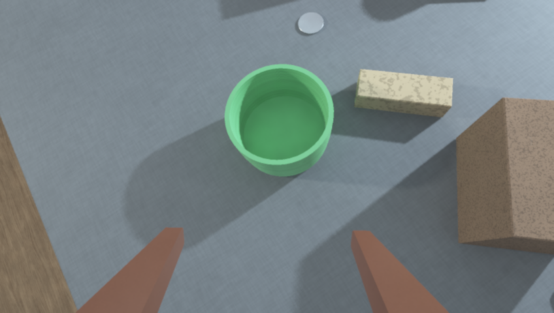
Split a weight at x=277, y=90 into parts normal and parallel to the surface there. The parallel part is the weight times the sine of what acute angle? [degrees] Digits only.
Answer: 86
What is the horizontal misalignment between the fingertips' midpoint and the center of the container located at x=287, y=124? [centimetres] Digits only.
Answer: 9.9
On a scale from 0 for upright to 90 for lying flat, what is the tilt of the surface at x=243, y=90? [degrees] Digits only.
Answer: 1
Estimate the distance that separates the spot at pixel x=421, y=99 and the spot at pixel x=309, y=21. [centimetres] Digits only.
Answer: 13.4
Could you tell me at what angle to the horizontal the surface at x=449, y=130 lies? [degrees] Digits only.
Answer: 0
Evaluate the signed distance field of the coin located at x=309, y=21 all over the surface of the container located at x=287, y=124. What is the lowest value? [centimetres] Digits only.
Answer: 6.5
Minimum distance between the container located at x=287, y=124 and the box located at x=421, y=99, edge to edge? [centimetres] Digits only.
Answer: 2.6
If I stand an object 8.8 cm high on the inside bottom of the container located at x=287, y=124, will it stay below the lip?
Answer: no
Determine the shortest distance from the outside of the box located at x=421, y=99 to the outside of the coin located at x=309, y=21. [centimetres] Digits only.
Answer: 6.5
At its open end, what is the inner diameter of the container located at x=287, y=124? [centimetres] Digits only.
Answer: 7.6
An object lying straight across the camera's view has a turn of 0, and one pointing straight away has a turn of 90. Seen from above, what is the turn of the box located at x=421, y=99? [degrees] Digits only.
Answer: 11
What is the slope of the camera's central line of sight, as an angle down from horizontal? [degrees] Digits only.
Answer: 72
